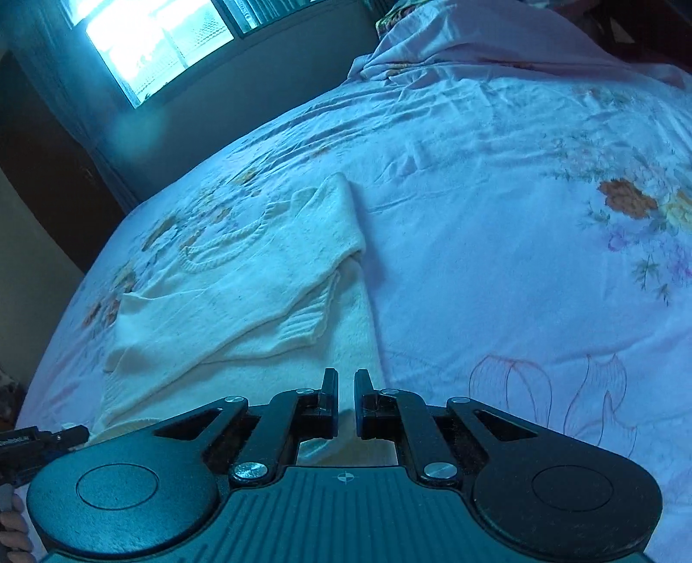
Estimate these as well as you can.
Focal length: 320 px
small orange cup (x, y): not in this picture
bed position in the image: 519,259
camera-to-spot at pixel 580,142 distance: 0.273 metres
